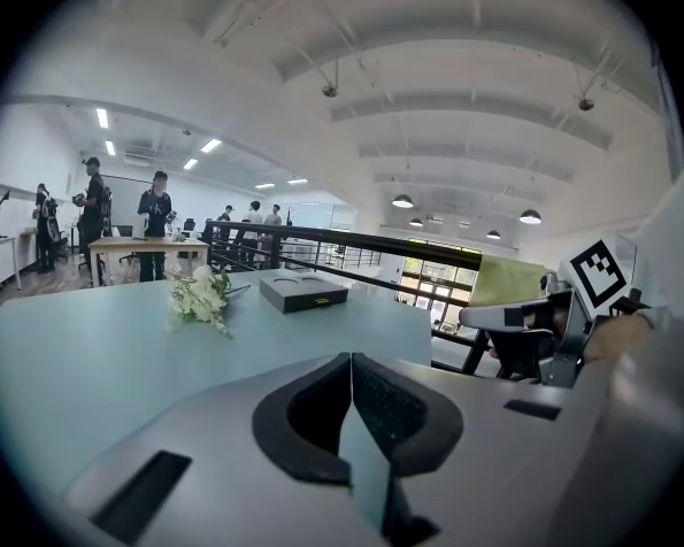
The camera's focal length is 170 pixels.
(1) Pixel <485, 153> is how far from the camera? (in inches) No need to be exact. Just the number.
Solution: 107
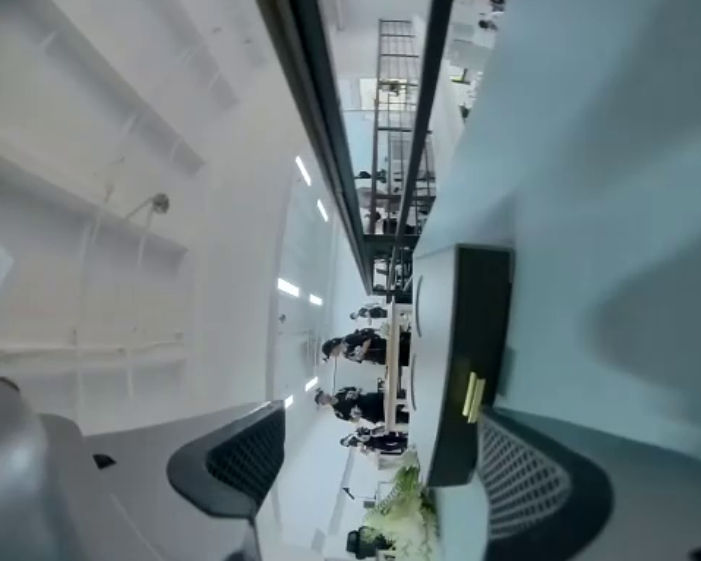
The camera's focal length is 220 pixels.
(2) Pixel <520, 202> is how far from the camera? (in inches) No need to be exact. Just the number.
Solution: 5
